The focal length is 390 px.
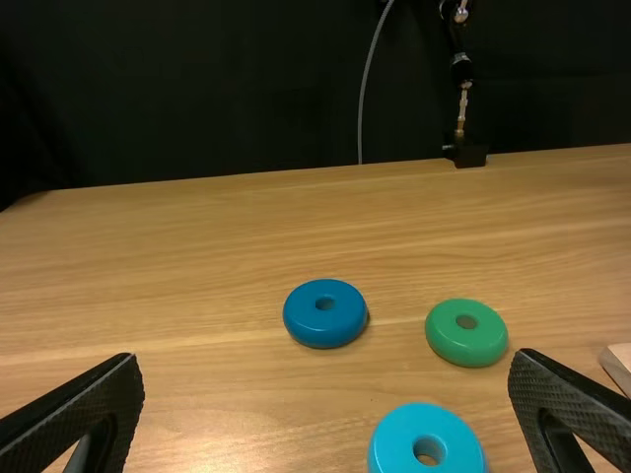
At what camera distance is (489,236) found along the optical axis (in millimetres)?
415

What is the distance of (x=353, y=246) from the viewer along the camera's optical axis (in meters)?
0.41

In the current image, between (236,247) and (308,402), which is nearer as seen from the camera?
(308,402)

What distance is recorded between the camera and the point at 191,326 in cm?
31.9

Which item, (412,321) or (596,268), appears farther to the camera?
(596,268)

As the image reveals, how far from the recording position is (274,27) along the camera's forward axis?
0.58 meters

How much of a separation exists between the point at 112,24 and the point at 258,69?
0.22m

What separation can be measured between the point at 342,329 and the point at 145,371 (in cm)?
14.8

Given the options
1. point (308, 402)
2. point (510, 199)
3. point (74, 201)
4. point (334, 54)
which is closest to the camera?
point (308, 402)

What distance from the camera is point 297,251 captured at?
40.7cm

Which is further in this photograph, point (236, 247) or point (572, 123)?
point (572, 123)

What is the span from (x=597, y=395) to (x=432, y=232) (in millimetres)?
374

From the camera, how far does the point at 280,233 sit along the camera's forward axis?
44.4 centimetres

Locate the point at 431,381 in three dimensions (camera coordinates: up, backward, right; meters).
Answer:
(-0.100, -0.261, 0.076)

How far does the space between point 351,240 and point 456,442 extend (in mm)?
245

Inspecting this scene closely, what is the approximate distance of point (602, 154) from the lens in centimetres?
60.4

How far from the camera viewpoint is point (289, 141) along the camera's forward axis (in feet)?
2.19

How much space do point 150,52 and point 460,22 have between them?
446 mm

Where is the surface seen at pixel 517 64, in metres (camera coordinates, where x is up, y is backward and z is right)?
(0.297, -0.667, 0.346)

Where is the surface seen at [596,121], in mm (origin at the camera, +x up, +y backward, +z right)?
(215, -728, 530)

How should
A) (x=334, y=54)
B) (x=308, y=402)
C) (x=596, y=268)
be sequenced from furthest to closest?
(x=334, y=54) → (x=596, y=268) → (x=308, y=402)

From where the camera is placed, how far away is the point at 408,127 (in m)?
0.69

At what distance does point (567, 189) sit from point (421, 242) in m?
0.25
